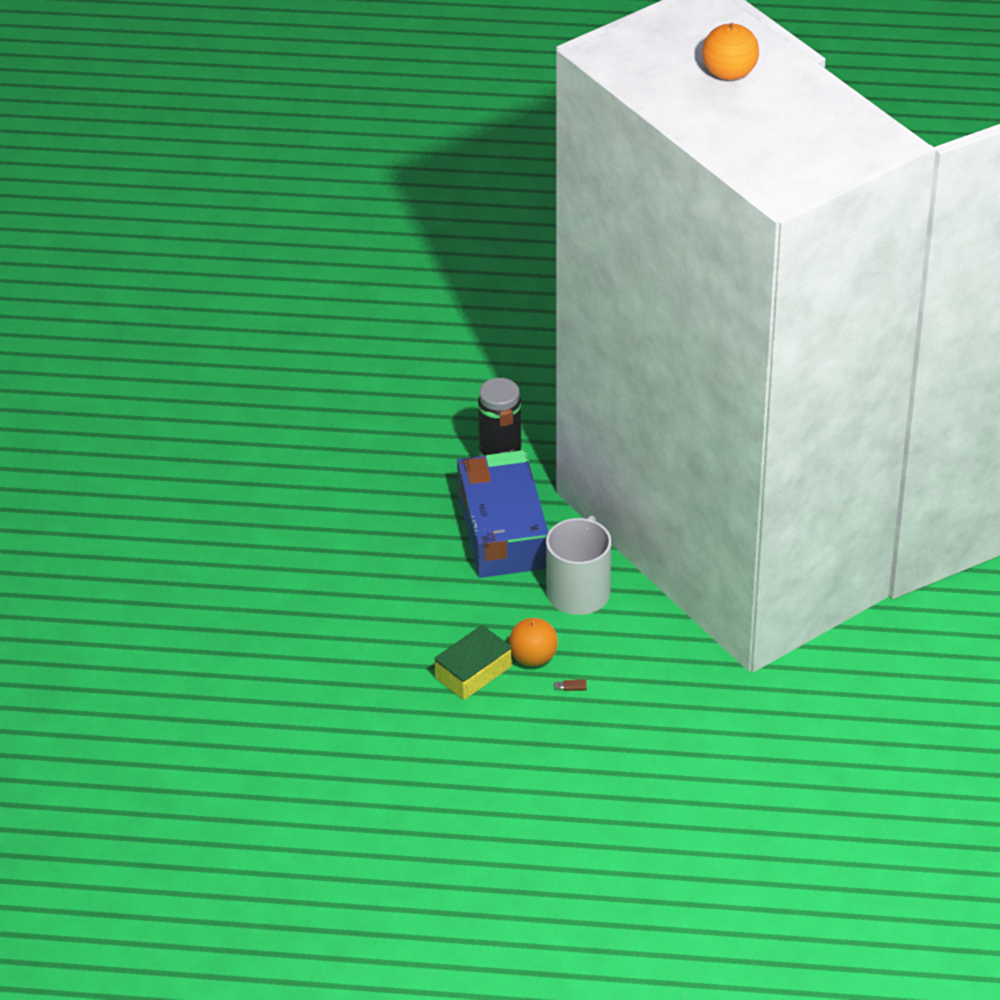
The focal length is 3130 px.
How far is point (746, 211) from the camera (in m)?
3.68
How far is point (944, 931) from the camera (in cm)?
384.1
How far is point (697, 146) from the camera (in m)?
3.74
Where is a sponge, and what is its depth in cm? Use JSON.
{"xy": [473, 662], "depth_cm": 412.4}
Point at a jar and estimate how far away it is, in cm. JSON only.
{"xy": [499, 417], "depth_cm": 434.3}
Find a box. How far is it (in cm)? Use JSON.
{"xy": [502, 513], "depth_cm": 428.9}
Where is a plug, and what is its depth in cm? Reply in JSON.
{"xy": [571, 685], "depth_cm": 413.7}
